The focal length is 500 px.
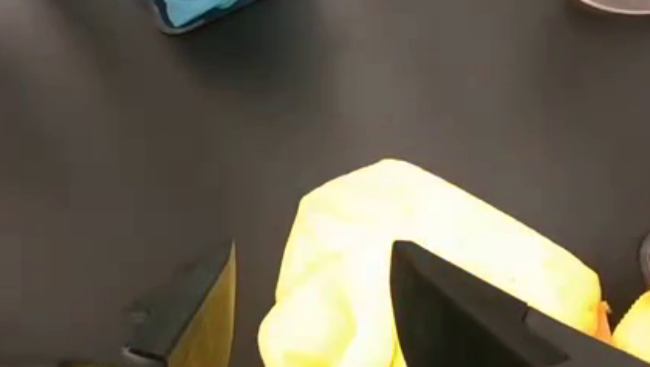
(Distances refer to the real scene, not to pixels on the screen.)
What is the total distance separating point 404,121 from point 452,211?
83mm

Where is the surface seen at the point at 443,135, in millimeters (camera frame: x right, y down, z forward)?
(85, -35, 377)

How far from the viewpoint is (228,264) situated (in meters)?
0.089

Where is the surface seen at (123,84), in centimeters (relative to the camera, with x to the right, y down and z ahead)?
(-18.1, -8.9, 43.0)

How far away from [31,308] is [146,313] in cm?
37.9

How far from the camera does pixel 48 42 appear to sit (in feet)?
1.499

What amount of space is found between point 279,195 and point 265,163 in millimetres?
29

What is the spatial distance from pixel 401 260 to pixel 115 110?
1.267 ft

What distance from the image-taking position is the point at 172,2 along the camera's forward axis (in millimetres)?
400

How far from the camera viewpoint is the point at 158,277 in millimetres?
370

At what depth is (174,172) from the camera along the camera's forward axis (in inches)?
15.57

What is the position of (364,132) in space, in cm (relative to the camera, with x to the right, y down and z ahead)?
(2.9, -3.9, 38.6)

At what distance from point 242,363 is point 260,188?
0.126 meters

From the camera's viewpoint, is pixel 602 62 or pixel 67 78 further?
pixel 67 78

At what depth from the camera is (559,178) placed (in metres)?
0.357

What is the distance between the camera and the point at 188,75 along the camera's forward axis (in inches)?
16.66

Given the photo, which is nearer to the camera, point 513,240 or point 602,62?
point 513,240

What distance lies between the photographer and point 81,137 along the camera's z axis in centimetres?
41.8

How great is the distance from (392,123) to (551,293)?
0.157 metres

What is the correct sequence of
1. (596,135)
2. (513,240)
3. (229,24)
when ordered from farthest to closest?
(229,24)
(596,135)
(513,240)

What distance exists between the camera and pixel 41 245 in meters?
0.390

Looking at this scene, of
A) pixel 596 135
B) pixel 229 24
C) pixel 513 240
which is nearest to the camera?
pixel 513 240

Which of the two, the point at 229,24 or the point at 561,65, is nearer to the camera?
the point at 561,65
